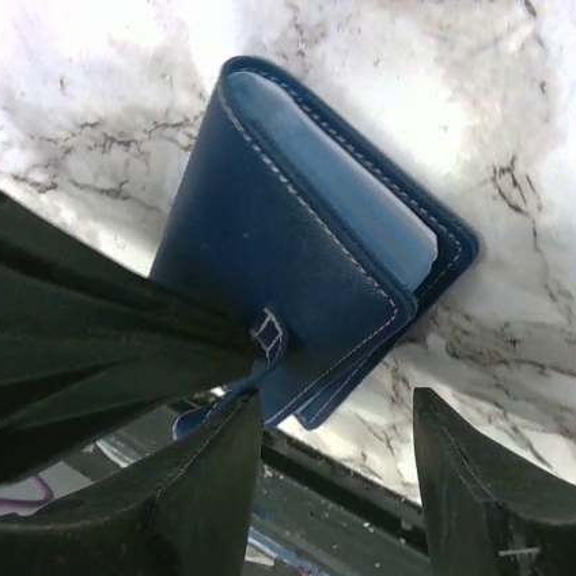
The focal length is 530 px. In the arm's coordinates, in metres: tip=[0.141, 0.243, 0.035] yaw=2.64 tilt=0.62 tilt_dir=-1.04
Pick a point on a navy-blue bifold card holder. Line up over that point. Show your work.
Navy-blue bifold card holder: pixel (299, 231)
Where the gripper would land: (353, 381)
Offset right in the picture ~ -0.008 m
Offset up in the picture ~ 0.048 m
Picture right, in the arm's axes = (cos(yaw), sin(yaw)) = (cos(2.64), sin(2.64)) = (-0.877, 0.481)
Picture up, in the arm's axes = (-sin(yaw), cos(yaw)) = (-0.481, -0.877)
Move = offset right * picture right + offset up * picture up = -0.008 * (-0.877, 0.481) + 0.048 * (-0.481, -0.877) = (-0.016, -0.046) m
Target = tip + move = (0.141, 0.243) + (-0.016, -0.046) = (0.125, 0.197) m
Length of the move = sqrt((-0.016)**2 + (-0.046)**2) = 0.049 m
Lined up before the move (within 0.02 m)? 0.049 >= 0.02, so no
